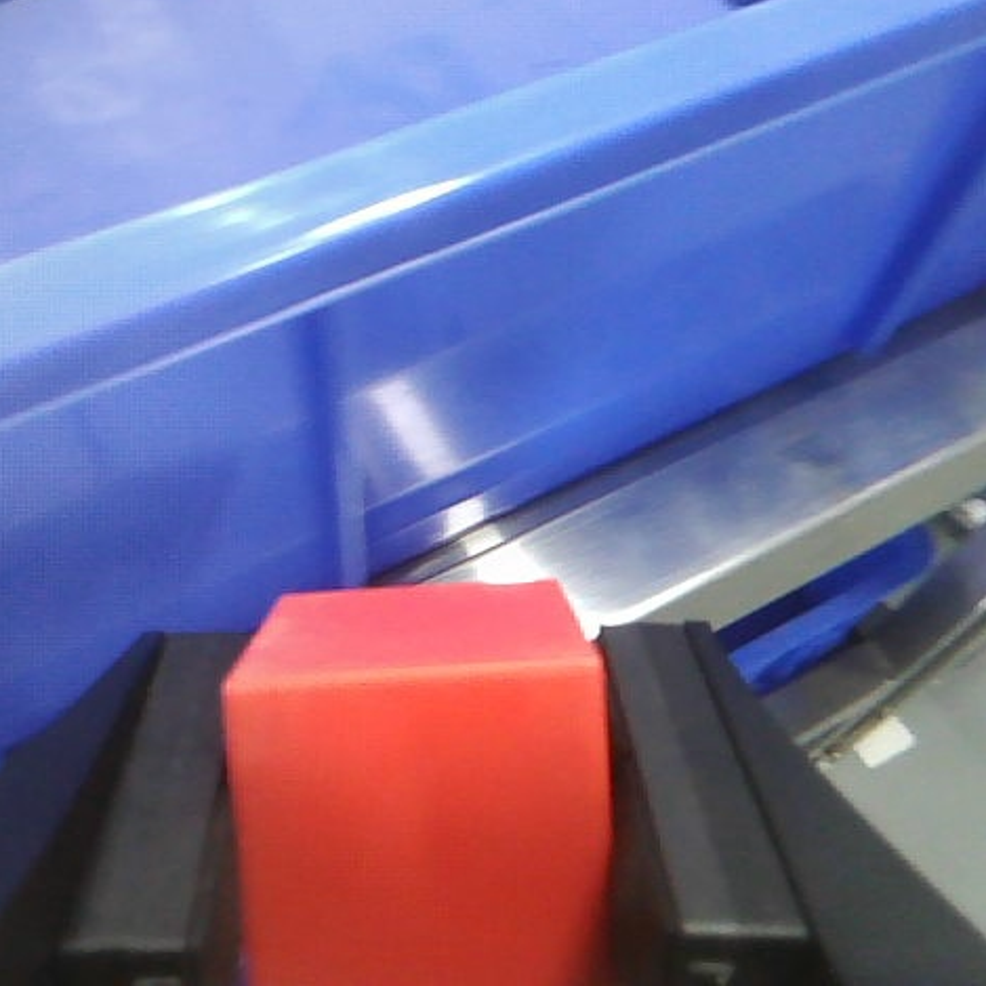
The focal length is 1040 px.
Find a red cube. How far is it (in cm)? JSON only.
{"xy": [419, 728], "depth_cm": 9.3}
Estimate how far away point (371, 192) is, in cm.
16.3
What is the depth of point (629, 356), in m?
0.270
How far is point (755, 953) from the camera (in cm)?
7.2
